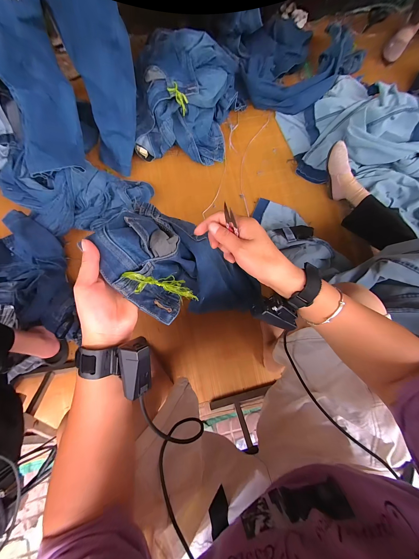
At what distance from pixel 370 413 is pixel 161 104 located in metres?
1.109

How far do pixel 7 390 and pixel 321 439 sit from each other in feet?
2.293

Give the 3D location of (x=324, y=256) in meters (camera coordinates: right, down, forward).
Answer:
(0.405, -0.082, 0.712)

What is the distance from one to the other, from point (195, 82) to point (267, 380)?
1.186 metres

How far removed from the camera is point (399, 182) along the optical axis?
85.0 centimetres

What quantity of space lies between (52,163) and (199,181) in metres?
0.561

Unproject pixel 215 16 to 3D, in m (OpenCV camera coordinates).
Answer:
(0.026, -1.219, 0.938)

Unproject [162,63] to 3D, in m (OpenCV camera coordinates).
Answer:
(-0.178, -0.811, 0.761)

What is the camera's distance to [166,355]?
81.1 centimetres

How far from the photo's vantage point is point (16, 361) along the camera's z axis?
794 mm

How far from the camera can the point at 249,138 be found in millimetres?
957

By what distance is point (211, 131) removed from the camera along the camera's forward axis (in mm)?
900

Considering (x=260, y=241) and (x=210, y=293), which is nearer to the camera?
(x=260, y=241)

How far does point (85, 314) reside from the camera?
0.240 metres

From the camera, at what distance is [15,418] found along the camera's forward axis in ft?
1.575

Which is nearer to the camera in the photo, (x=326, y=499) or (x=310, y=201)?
(x=326, y=499)

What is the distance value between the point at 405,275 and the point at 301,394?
1.228 ft

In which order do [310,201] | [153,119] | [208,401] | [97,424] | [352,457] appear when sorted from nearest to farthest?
[97,424], [352,457], [208,401], [153,119], [310,201]

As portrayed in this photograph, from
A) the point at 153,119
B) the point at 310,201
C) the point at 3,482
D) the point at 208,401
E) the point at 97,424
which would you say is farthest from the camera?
the point at 310,201

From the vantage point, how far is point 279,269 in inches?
9.99

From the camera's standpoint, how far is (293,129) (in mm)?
949

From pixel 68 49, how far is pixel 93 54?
0.362ft

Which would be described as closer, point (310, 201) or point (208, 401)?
point (208, 401)
